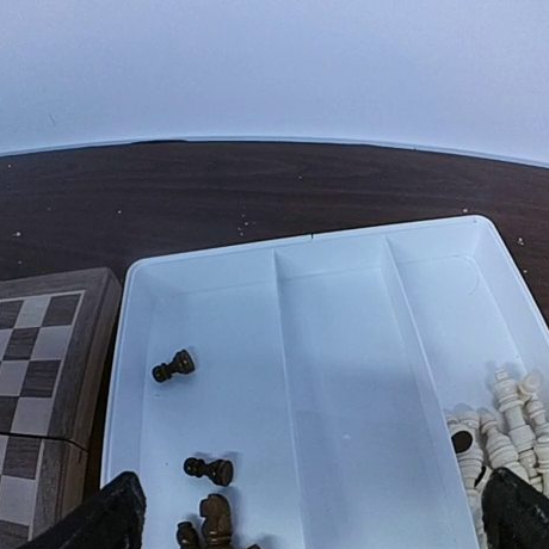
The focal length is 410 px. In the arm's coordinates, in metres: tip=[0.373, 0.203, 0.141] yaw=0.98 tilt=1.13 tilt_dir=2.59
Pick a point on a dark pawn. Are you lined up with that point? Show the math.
Dark pawn: at (220, 472)
Where the gripper would land, going straight down: (334, 539)
Offset right in the picture ≈ -0.061 m
Offset up in the picture ≈ 0.036 m
Picture right, in the arm's axes = (cos(yaw), sin(yaw)) = (cos(0.98), sin(0.98)) = (0.557, 0.830)
Picture up, in the arm's axes = (-sin(yaw), cos(yaw)) = (-0.830, 0.557)
Move = offset right × picture right + offset up × picture up = -0.061 × (0.557, 0.830) + 0.036 × (-0.830, 0.557) = (-0.064, -0.031) m
Target = tip + move = (0.373, 0.203) + (-0.064, -0.031) = (0.309, 0.172) m
Distance to move = √((-0.064)² + (-0.031)²) = 0.071 m
Lined up (within 0.02 m)? 0.071 ≥ 0.02, so no
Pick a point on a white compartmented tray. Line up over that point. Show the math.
White compartmented tray: at (335, 343)
Where the gripper would land, going straight down: (334, 539)
Offset right in the picture ≈ 0.005 m
Offset up in the picture ≈ 0.126 m
Picture right, in the arm's axes = (cos(yaw), sin(yaw)) = (cos(0.98), sin(0.98)) = (0.557, 0.830)
Picture up, in the arm's axes = (-sin(yaw), cos(yaw)) = (-0.830, 0.557)
Move = offset right × picture right + offset up × picture up = 0.005 × (0.557, 0.830) + 0.126 × (-0.830, 0.557) = (-0.102, 0.074) m
Target = tip + move = (0.373, 0.203) + (-0.102, 0.074) = (0.271, 0.277) m
Distance to move = √((-0.102)² + 0.074²) = 0.126 m
Already lined up (within 0.02 m)? 0.126 ≥ 0.02, so no
